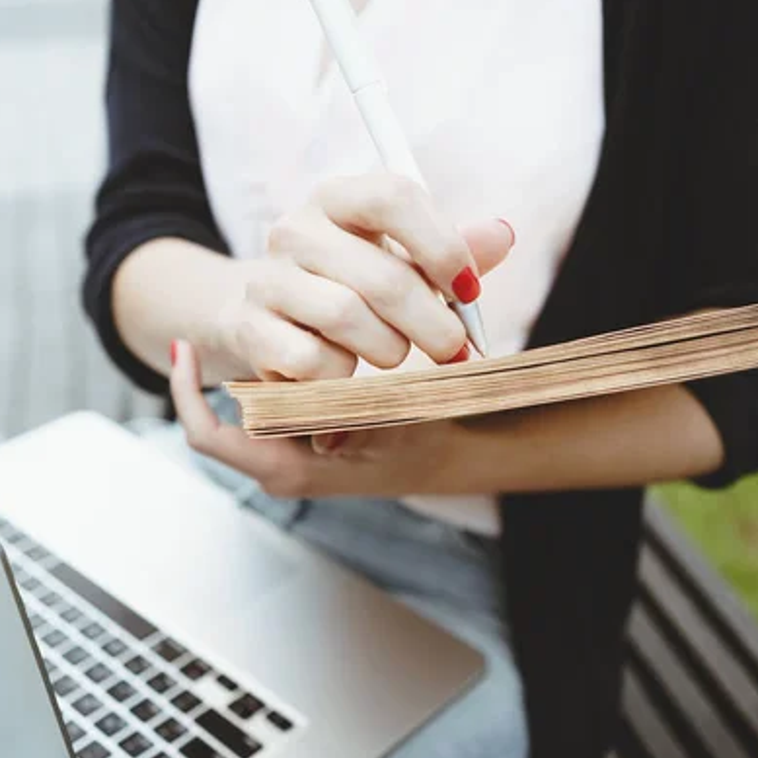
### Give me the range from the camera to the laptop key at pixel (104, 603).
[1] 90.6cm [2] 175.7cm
[1] 90.6cm

